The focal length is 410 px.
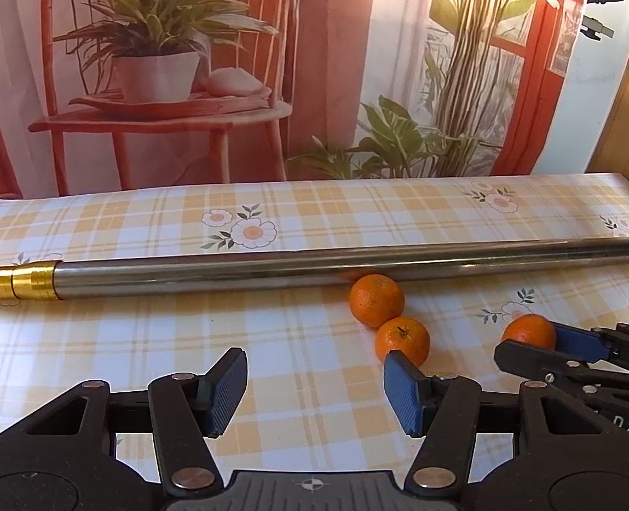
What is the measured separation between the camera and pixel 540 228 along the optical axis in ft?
1.259

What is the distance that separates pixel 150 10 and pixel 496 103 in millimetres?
593

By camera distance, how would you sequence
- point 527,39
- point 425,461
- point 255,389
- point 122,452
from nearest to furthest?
point 425,461 → point 122,452 → point 255,389 → point 527,39

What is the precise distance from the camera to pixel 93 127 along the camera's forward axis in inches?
24.09

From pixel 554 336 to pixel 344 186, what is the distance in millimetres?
266

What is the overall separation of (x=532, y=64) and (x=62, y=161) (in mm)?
872

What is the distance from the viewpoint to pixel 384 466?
0.204 m

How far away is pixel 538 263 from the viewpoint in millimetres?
317

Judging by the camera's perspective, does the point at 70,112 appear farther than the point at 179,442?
Yes

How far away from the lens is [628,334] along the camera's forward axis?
0.649 ft

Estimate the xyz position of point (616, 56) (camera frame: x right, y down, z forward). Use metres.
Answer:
(0.732, -0.484, 0.700)

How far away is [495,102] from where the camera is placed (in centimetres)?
63.8

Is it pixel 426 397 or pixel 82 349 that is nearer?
pixel 426 397

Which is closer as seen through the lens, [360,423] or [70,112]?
[360,423]

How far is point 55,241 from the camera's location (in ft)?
1.041

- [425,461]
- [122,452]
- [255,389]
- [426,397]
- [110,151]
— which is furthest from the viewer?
[110,151]

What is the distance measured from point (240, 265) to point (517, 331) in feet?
0.601

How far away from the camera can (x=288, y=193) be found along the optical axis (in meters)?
0.394

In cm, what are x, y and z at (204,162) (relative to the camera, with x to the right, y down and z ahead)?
(-19.2, -16.2, 68.3)

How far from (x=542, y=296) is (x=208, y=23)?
56.1 cm

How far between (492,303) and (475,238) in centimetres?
8.3

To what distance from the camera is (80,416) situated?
3.12 inches

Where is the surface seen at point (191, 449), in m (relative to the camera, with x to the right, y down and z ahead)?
(-0.023, 0.036, 0.067)
